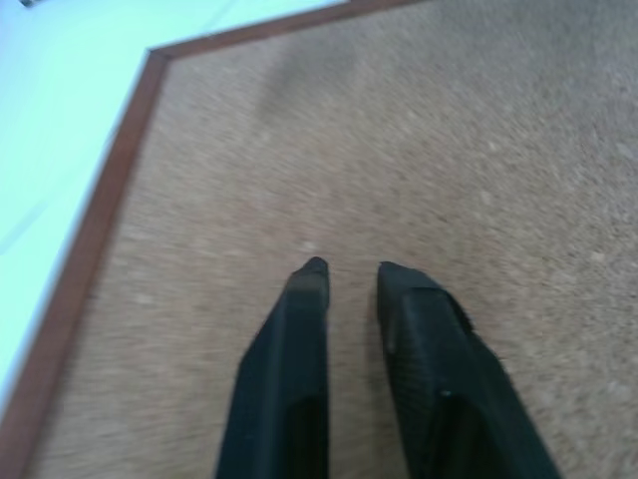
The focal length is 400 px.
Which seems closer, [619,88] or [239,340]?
[239,340]

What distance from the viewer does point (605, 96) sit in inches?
5.80

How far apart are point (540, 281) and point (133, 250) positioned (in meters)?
0.140

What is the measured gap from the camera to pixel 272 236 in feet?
0.458

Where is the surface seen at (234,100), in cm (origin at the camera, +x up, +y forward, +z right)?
(7.3, 20.0, -4.3)

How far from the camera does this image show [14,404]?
0.392ft

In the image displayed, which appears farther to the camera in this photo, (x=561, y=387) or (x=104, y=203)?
(x=104, y=203)

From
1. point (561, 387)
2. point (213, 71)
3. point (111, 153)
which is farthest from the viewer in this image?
point (213, 71)

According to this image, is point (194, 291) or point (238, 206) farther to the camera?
point (238, 206)

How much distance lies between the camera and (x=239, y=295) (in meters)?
0.127

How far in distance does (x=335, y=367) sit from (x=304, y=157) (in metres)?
0.089

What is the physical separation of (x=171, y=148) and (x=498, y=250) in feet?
0.491

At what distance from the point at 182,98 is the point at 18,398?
0.158 meters

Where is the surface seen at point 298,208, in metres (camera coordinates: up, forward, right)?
(0.013, 0.145, -0.007)

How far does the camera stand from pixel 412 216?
5.21 inches

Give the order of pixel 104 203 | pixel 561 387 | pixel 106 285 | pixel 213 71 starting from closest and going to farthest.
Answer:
1. pixel 561 387
2. pixel 106 285
3. pixel 104 203
4. pixel 213 71

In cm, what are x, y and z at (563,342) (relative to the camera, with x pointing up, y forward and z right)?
(-2.6, 9.9, 6.2)

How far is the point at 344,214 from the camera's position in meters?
0.139

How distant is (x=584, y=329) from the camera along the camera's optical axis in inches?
3.92

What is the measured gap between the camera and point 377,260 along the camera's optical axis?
0.125 meters

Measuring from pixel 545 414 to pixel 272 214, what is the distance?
0.103 metres

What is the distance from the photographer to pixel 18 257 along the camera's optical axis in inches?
6.96

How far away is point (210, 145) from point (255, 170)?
3.3 cm
